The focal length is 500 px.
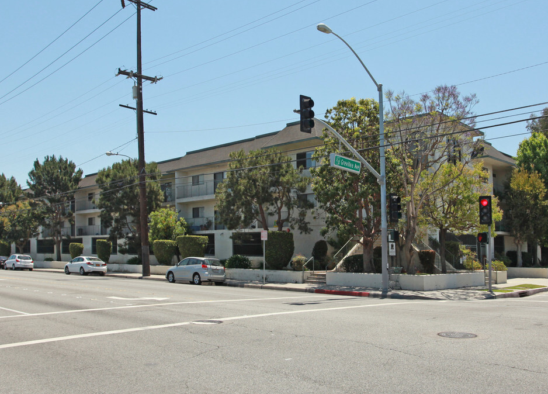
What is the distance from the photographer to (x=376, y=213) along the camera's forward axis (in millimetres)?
24405

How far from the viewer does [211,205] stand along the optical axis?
4026 centimetres

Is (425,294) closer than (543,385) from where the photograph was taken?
No

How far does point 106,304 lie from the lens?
52.4 ft

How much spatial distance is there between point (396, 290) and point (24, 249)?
55.6 metres

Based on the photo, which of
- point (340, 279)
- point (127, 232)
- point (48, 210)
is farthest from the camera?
point (48, 210)

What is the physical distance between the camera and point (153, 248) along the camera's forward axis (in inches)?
1516

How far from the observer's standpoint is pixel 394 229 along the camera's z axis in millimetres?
20928

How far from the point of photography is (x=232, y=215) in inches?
1130

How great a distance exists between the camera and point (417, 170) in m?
23.9

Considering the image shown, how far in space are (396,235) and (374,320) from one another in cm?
911

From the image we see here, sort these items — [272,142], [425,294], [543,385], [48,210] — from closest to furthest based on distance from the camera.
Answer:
1. [543,385]
2. [425,294]
3. [272,142]
4. [48,210]

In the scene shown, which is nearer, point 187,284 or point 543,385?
point 543,385

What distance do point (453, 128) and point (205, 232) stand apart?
21628mm

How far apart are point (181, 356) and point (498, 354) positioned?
506 centimetres

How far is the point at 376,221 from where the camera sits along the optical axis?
24.8 meters

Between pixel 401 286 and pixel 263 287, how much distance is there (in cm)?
665

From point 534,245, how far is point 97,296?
1347 inches

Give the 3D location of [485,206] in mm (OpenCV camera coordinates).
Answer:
(8929, 383, 20957)

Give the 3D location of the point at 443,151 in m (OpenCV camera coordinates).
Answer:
(8.12, -2.20, 23.82)

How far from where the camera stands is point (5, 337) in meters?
10.3

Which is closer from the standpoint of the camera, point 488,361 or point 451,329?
point 488,361

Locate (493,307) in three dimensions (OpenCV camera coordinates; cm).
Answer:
(670, 338, 1520)
